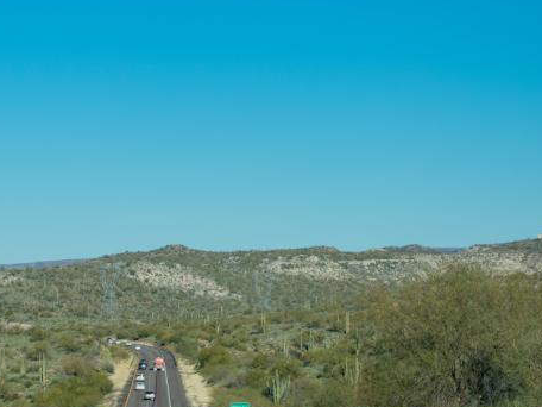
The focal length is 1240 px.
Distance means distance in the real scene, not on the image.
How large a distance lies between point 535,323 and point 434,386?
4168 mm

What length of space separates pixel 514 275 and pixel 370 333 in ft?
20.0

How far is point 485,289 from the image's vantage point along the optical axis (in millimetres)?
45921

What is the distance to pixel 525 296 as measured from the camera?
152 feet

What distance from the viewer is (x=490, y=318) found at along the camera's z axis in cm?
4456

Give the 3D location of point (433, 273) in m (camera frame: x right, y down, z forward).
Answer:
(6.10, 2.62, 48.03)

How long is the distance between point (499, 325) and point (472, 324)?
37.3 inches

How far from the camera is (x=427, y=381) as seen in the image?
44.5 meters

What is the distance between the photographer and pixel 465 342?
44723mm

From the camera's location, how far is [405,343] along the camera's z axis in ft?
149

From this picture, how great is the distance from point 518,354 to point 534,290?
5.89 metres

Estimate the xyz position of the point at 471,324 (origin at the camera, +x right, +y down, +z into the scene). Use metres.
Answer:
(6.97, 4.22, 44.66)

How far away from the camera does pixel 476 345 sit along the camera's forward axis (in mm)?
44479

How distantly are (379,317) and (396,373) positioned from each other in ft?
8.01

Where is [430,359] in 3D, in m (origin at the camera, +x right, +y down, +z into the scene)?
(5.53, 5.45, 44.33)

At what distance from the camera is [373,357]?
47775 millimetres

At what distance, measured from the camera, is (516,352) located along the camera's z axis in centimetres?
4251
